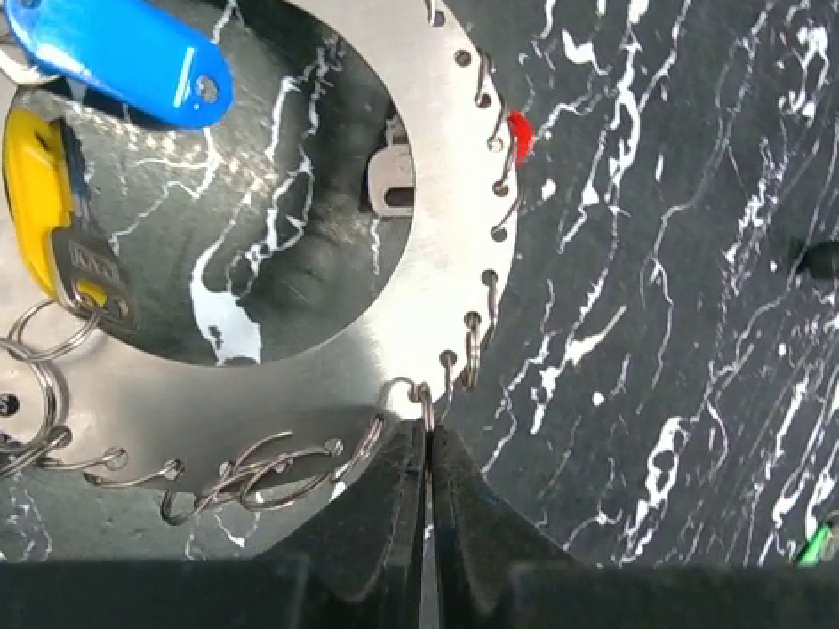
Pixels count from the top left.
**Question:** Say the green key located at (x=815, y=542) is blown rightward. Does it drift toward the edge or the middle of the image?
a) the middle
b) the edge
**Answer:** b)

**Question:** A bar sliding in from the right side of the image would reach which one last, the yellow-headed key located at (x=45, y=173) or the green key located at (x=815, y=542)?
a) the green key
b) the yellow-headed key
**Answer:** b)

